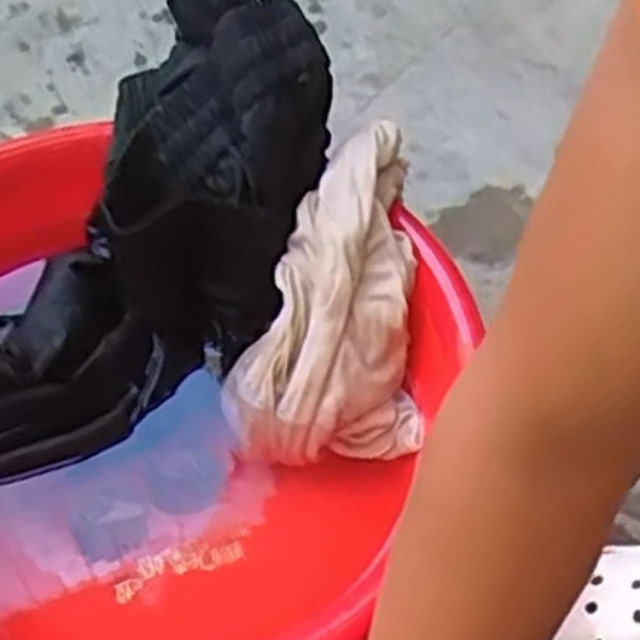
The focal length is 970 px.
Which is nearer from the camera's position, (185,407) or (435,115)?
(185,407)

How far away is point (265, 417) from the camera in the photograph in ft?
1.78

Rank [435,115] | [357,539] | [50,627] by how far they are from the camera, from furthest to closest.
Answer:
[435,115] → [357,539] → [50,627]

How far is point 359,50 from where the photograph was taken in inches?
33.97

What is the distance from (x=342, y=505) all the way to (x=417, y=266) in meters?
0.15

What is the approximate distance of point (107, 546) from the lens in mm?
539

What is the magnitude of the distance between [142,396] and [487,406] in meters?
0.26

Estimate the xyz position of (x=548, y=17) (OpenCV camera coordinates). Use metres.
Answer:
(0.200, -0.262, 0.898)

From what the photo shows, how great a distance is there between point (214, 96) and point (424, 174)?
25.4 cm

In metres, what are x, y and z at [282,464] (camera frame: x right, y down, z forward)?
(-0.022, 0.084, 0.556)

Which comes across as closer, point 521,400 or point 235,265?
point 521,400

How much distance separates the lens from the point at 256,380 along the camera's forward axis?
0.54m

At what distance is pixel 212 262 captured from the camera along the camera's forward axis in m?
0.56

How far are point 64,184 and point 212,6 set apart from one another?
13.2 cm

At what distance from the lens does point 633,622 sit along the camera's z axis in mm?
478

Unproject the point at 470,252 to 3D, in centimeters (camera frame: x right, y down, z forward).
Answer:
(11.0, -4.8, 72.8)

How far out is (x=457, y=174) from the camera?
777 mm

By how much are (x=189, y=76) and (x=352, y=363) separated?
0.19 metres

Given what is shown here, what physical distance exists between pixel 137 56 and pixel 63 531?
0.47 metres

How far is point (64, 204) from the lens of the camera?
599 mm

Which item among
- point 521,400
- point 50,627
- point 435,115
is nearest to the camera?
point 521,400

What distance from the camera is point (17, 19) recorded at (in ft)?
2.80

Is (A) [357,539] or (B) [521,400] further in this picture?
(A) [357,539]
